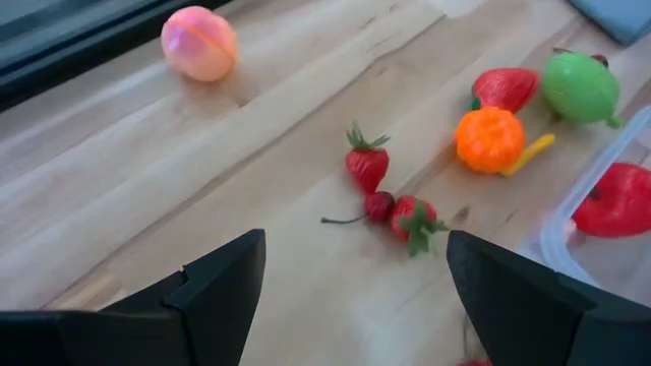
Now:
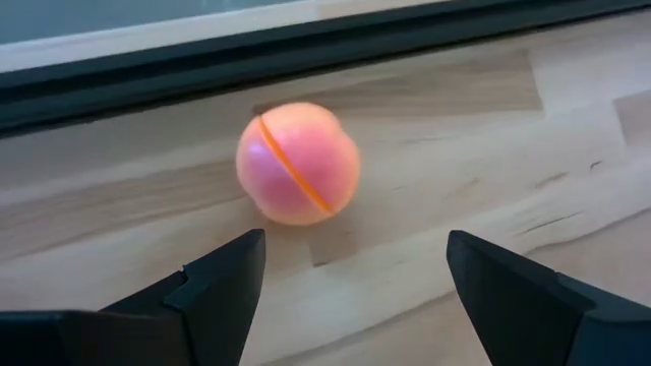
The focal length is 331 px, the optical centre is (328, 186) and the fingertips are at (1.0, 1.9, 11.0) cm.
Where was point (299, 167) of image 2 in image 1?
[206, 33]
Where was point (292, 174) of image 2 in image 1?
[204, 38]
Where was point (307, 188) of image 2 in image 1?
[216, 45]
